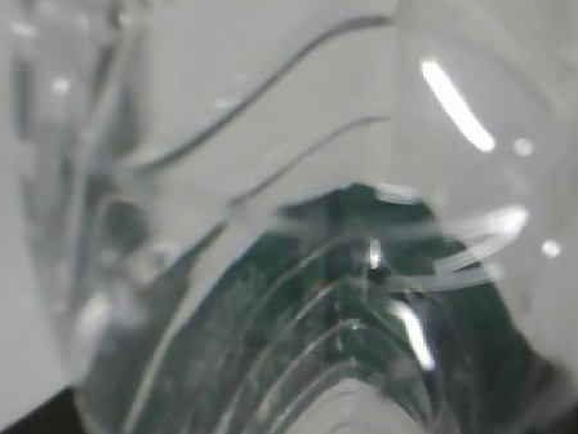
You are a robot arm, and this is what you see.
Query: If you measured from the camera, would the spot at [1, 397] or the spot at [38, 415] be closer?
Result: The spot at [38, 415]
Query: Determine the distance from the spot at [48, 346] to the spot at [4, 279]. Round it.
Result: 5 centimeters
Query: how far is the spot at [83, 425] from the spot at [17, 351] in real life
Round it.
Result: 23 centimeters
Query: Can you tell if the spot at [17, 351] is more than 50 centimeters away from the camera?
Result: No
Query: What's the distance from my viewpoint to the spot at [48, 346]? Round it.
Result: 30 centimeters
